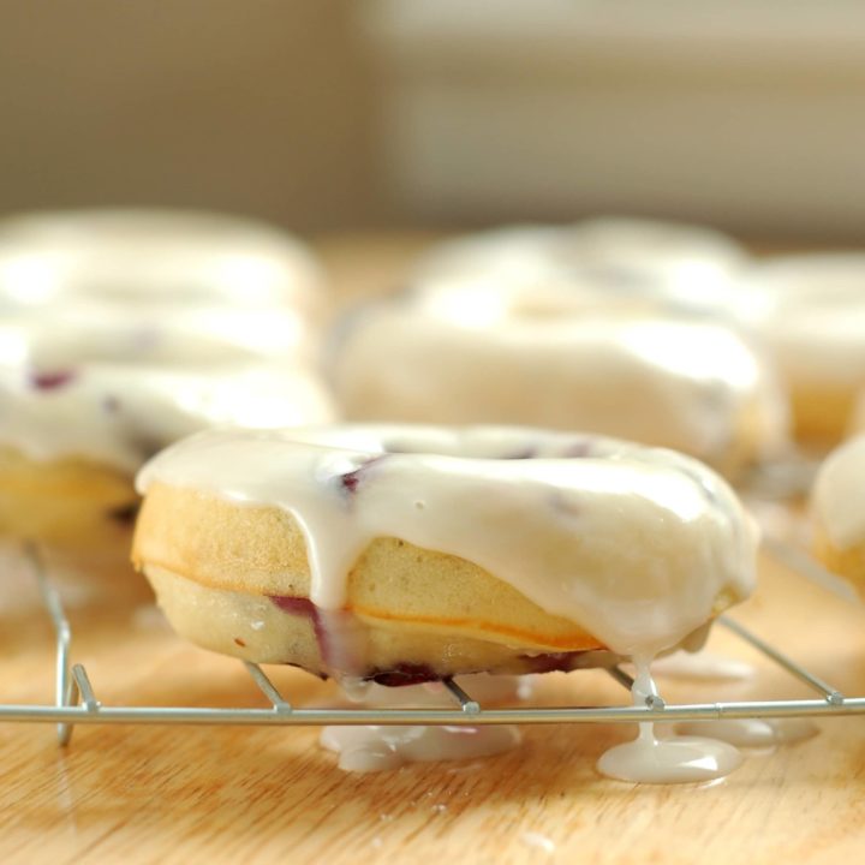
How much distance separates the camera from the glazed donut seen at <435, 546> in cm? 29.8 cm.
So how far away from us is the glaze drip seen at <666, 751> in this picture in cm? 30.0 cm.
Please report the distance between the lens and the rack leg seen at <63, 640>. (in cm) 32.7 cm.
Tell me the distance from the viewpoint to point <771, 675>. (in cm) 33.6 cm.
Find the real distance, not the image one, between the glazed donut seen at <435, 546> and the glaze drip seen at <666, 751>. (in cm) 3.8 cm.
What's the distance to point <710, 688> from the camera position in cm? 33.1 cm.
